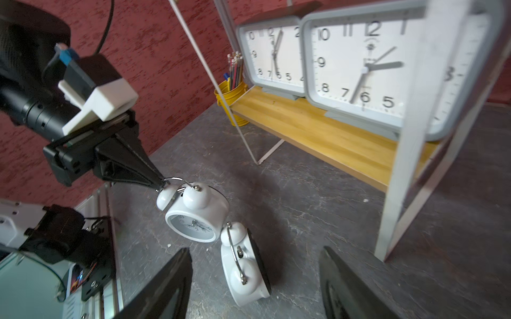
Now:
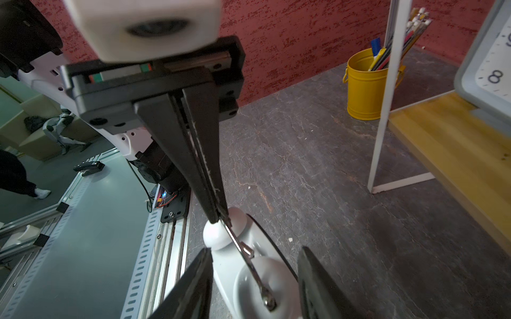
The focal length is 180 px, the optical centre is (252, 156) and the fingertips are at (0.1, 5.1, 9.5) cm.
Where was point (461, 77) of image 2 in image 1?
[251, 76]
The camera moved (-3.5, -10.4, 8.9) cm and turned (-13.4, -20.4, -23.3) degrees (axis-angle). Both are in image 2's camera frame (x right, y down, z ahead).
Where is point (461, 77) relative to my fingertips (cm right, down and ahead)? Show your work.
Match in image 1: (251, 76)
Lens distortion: small, but non-square pixels can throw off triangulation
Depth by eye: about 18.1 cm
Right of the camera: about 21.2 cm
Down from the camera: about -7.4 cm
Offset = (right, down, depth) - fingertips = (21.2, -7.4, 18.1) - (0.1, 5.1, 9.5) = (21.1, -12.5, 8.6) cm
Would the fingertips close on that exact spot? no
